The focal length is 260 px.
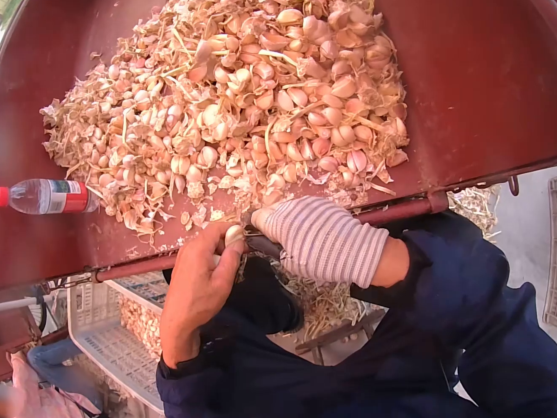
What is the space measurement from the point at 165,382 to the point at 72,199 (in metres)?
0.367

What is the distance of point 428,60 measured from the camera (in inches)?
7.62

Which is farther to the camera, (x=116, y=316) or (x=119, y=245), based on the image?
(x=116, y=316)

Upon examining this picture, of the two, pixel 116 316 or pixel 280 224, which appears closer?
pixel 280 224

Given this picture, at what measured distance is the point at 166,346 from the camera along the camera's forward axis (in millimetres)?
218

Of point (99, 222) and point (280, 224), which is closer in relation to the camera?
point (280, 224)

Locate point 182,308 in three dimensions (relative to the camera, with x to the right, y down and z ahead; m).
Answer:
(-0.088, 0.092, 0.219)

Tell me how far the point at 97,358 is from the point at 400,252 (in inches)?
38.52

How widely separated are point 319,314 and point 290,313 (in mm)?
109

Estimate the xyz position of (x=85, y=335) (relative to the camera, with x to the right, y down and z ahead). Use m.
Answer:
(-0.737, 0.477, 0.708)

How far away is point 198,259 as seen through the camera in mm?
234

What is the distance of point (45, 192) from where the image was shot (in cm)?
30.8

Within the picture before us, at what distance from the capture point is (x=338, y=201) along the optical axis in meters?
0.321

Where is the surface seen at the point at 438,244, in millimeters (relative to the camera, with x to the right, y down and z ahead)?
(156, 31, 217)

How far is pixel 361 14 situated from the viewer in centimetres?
23.9

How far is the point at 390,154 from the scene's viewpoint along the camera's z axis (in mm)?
285

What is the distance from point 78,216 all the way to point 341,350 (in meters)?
0.785

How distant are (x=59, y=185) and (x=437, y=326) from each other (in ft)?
1.917

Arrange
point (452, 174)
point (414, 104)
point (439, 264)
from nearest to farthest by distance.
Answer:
point (439, 264)
point (452, 174)
point (414, 104)

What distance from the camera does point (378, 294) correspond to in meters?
0.252

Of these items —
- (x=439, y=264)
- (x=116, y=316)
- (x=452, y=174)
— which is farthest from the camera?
(x=116, y=316)

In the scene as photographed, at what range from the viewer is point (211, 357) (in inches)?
9.79

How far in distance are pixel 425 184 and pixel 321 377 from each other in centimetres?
32.6
